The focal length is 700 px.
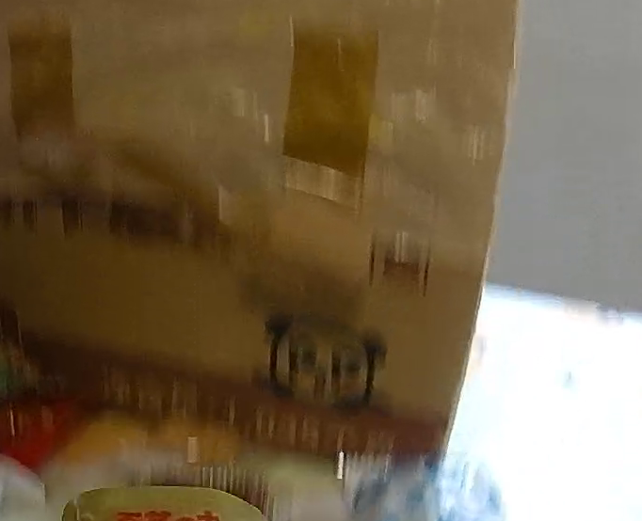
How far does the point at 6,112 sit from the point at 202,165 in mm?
86

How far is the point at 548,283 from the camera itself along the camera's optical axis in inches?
61.55

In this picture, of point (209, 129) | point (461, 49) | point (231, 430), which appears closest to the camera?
point (461, 49)

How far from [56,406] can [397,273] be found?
159 millimetres

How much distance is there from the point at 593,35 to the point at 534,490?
1.334 meters

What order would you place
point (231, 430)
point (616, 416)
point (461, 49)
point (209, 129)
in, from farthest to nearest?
point (616, 416) → point (231, 430) → point (209, 129) → point (461, 49)

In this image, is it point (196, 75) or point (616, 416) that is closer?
point (196, 75)

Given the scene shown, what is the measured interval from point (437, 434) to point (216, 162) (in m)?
0.131

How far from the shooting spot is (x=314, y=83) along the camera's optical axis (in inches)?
9.12

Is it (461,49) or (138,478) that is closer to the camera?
(461,49)

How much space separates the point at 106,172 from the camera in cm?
25.7

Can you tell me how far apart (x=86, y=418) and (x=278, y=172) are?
14.5cm

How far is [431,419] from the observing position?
0.262 m

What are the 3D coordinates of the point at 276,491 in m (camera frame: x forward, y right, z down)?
(0.264, -0.016, 0.090)

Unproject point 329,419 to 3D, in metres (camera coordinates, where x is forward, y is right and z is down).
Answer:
(0.272, 0.004, 0.062)

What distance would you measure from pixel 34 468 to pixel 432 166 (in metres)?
0.189

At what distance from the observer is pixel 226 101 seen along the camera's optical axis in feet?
0.785

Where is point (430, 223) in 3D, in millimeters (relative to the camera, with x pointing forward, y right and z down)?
(239, 38, -13)

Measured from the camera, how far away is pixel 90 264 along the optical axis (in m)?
0.273

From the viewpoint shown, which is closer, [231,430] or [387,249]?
[387,249]

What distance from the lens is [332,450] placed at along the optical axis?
0.276 meters

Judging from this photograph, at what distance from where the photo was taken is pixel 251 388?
0.902 feet

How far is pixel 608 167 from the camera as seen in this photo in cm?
146.0
